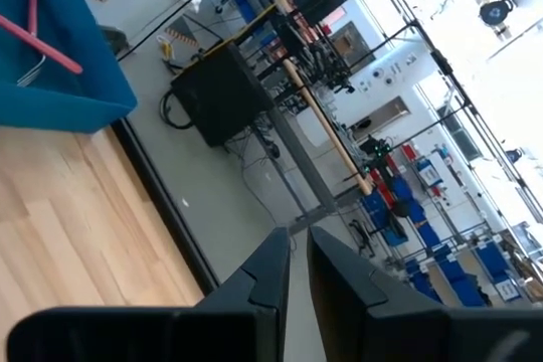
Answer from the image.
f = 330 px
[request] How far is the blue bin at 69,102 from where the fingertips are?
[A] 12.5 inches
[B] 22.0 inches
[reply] [A]
